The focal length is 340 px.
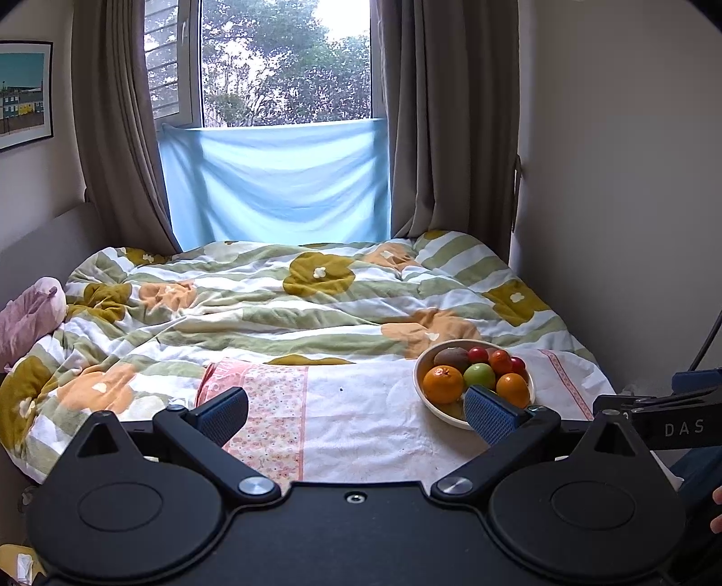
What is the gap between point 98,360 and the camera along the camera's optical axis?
80.7 centimetres

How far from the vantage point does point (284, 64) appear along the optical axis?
1.274 metres

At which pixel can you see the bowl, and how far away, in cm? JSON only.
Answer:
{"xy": [445, 414], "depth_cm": 43.7}

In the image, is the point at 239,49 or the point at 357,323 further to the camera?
the point at 239,49

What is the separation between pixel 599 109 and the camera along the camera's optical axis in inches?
30.24

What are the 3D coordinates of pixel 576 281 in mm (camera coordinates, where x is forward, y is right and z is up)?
(1090, 848, 121)

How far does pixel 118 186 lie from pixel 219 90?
68.7 cm

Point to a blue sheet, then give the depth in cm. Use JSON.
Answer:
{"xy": [275, 185], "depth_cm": 156.2}

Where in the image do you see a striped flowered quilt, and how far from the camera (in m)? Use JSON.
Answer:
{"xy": [293, 307], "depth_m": 1.052}

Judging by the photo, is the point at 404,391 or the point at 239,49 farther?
the point at 239,49

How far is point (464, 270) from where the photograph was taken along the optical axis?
49.15 inches

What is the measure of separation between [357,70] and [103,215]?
1.471 m

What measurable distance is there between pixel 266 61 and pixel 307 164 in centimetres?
59.7

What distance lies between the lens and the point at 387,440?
1.457 ft

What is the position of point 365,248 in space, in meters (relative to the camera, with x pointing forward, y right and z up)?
(1.475, 0.041, 0.287)

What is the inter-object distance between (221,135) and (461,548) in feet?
5.782

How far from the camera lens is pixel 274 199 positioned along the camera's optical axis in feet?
5.226

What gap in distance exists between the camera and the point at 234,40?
1171 millimetres

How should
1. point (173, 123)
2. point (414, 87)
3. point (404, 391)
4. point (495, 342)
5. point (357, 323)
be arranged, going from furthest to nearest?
point (173, 123) → point (414, 87) → point (357, 323) → point (495, 342) → point (404, 391)

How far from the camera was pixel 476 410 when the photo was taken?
0.128m
